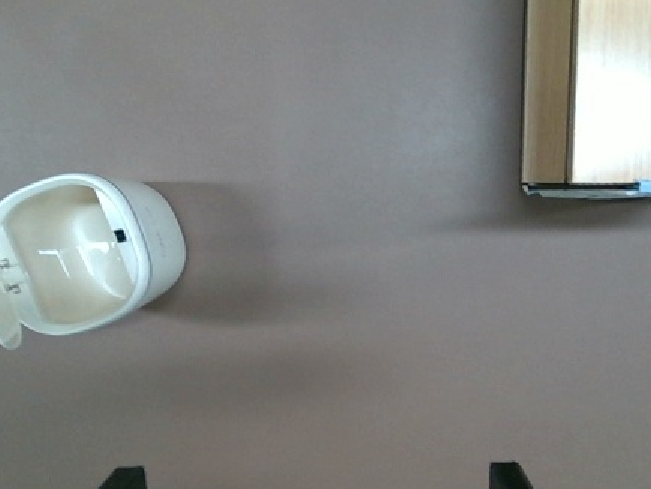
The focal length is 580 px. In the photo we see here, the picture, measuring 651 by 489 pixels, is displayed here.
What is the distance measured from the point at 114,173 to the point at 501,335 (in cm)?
44.0

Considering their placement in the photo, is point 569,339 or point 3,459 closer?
point 569,339

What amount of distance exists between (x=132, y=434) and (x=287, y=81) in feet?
1.374

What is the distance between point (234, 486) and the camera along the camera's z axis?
0.646m

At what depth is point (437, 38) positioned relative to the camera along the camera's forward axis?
573 mm

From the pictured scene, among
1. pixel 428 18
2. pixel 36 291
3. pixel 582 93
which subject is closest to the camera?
pixel 582 93

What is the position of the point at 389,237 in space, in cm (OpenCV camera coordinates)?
(6.7, -0.7, 60.0)

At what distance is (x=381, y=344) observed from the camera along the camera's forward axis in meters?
0.614

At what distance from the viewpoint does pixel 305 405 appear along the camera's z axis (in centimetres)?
62.9

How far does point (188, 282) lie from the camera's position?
2.048 feet

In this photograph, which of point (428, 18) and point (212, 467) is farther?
point (212, 467)

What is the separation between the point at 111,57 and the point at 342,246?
0.994 ft

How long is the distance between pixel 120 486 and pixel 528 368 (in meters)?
0.549

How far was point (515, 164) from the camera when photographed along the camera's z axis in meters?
0.581

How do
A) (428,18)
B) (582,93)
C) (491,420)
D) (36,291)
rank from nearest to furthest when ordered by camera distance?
(582,93)
(36,291)
(428,18)
(491,420)

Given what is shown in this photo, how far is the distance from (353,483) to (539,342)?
0.844 ft

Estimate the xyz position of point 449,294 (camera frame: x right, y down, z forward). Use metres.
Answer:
(0.131, 0.053, 0.602)

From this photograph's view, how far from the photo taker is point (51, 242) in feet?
1.653

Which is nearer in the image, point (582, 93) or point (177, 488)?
point (582, 93)

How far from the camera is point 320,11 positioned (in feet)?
1.902

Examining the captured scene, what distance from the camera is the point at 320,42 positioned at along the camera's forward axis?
58.3 cm

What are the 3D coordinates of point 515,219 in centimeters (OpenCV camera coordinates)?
(19.6, -2.5, 58.7)

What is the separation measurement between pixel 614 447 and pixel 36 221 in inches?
24.33
